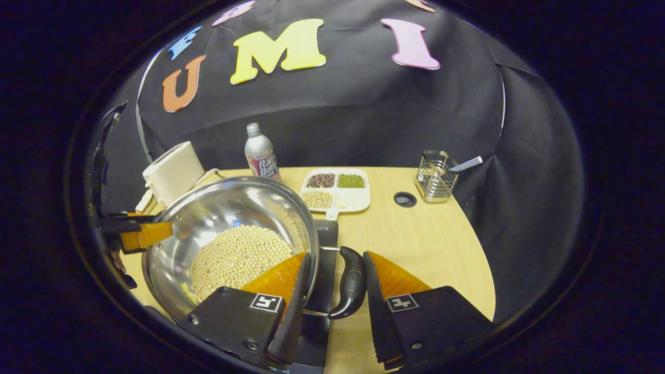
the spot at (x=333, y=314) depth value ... 0.09 meters.
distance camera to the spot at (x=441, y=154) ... 0.34 meters.
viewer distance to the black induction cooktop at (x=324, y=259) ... 0.21 meters.
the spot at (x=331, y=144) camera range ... 0.58 meters.
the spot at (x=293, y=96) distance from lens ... 0.47 meters.
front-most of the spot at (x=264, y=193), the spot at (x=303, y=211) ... The spot at (x=303, y=211).
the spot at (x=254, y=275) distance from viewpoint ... 0.15 meters.
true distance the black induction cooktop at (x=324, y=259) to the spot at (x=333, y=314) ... 0.12 meters.
